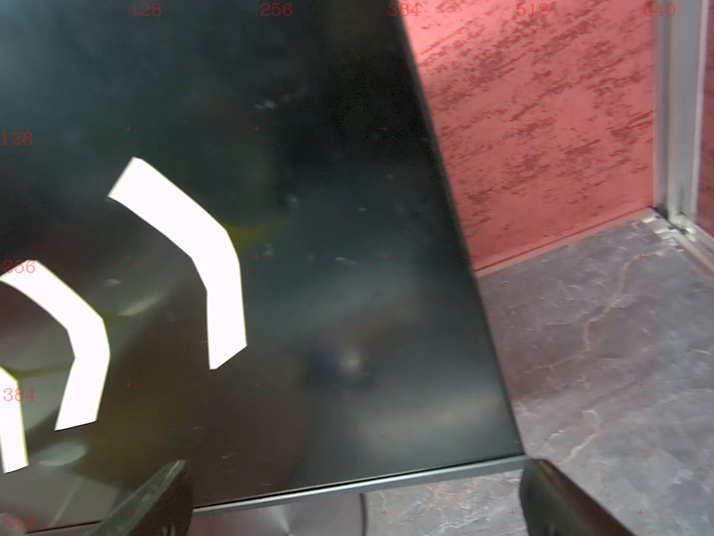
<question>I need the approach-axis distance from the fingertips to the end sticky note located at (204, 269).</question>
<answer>6.4 centimetres.</answer>
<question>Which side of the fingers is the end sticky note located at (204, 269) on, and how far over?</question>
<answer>6.0 centimetres to the left.</answer>
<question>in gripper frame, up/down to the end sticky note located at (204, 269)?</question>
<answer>3.0 centimetres up.</answer>
